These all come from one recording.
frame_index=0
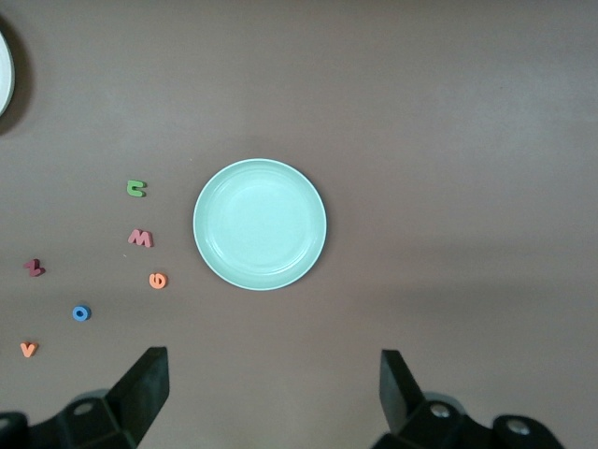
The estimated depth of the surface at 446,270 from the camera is 22.3 inches.
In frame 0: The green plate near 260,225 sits 21.9 inches from the camera.
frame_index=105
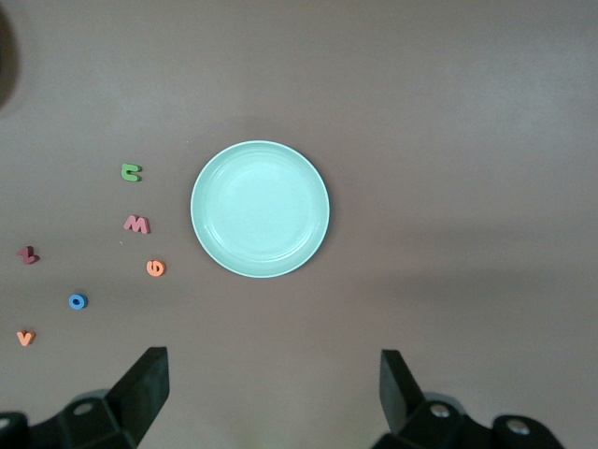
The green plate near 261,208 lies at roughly 21.0 inches from the camera.
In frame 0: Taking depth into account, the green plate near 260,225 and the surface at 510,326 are 17.1 inches apart.
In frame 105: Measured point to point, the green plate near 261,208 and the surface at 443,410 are 17.7 inches apart.
